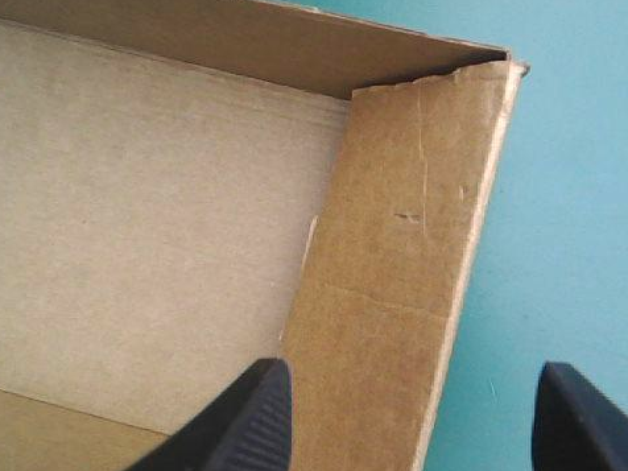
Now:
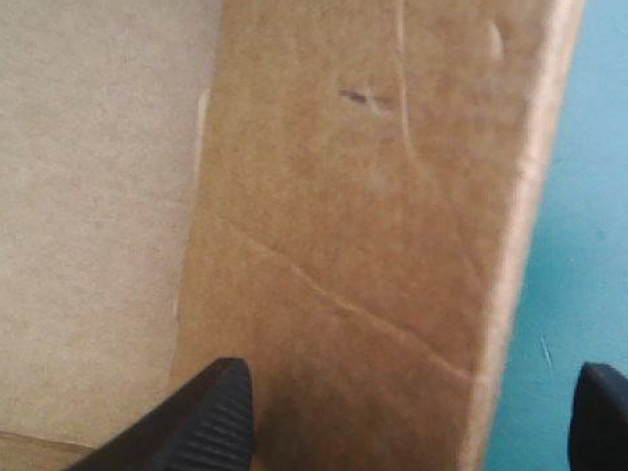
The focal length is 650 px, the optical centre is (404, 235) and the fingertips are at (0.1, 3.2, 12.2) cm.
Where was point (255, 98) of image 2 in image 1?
[347, 219]
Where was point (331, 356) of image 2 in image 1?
[381, 331]
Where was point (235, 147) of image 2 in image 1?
[332, 243]
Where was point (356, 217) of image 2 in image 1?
[399, 266]
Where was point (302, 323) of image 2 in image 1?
[366, 320]
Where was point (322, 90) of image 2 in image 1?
[385, 213]
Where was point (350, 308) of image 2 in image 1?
[393, 306]
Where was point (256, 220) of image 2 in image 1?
[342, 278]
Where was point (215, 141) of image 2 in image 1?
[319, 242]
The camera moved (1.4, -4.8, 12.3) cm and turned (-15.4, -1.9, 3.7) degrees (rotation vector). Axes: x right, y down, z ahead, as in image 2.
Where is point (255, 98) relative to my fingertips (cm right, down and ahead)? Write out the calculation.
In image 1: (347, 219)
Lens distortion: small
Corrected for the turn = (347, 219) rotated by (15.4, 1.9, -3.7) degrees = (360, 42)
Parallax in x = 360 − 255 = 105 px
Pixels from centre = 360 − 404 = -44 px
Depth = (focal length × move right − pixels from centre × move ahead) ÷ parallax = (650 × 1.4 − (-44) × 12.3) ÷ 105 = (910 − (-541.2)) ÷ 105 = 1451.2 ÷ 105 = 13.8 cm
Right of the camera = (x − centre x) × depth ÷ focal length = (255 − 404) × 13.8 ÷ 650 = -3.2 cm
Down from the camera = (y − centre y) × depth ÷ focal length = (98 − 235) × 13.8 ÷ 650 = -2.9 cm
Offset = (right, down, depth) − fingertips = (-3.2, -2.9, 13.8) − (0.1, 3.2, 12.2) = (-3.3, -6.1, 1.6) cm
Between the fingers? no
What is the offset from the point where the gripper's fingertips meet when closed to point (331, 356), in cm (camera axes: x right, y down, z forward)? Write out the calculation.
In image 1: (381, 331)
Lens distortion: small
Corrected for the turn = (381, 331) rotated by (15.4, 1.9, -3.7) degrees = (403, 156)
Parallax in y = 156 − 356 = -200 px
Pixels from centre = 156 − 235 = -79 px
Depth = (focal length × move down − pixels from centre × move ahead) ÷ parallax = (650 × (-4.8) − (-79) × 12.3) ÷ (-200) = (-3120 − (-971.7)) ÷ (-200) = -2148.3 ÷ (-200) = 10.7 cm
Right of the camera = (x − centre x) × depth ÷ focal length = (331 − 404) × 10.7 ÷ 650 = -1.2 cm
Down from the camera = (y − centre y) × depth ÷ focal length = (356 − 235) × 10.7 ÷ 650 = 2.0 cm
Offset = (right, down, depth) − fingertips = (-1.2, 2.0, 10.7) − (0.1, 3.2, 12.2) = (-1.3, -1.2, -1.5) cm
Between the fingers? maybe
